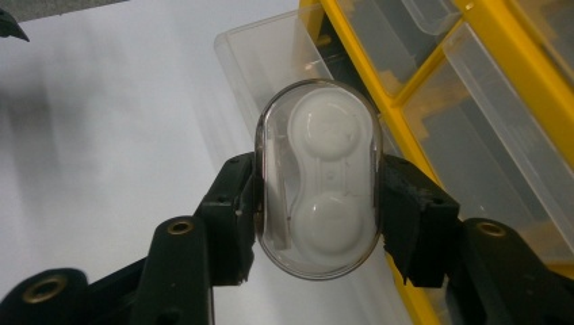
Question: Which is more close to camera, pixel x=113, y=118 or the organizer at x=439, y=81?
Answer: The organizer at x=439, y=81 is nearer.

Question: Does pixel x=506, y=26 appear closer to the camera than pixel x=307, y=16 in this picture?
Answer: yes

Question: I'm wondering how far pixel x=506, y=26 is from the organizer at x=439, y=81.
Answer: That's roughly 5.3 cm.

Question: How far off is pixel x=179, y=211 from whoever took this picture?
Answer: Its depth is about 29.6 cm.

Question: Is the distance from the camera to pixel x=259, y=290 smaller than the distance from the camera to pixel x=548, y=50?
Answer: no

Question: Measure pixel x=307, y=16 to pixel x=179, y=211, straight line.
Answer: Roughly 22.3 cm in a straight line.

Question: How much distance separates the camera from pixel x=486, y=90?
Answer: The depth is 13.3 cm.

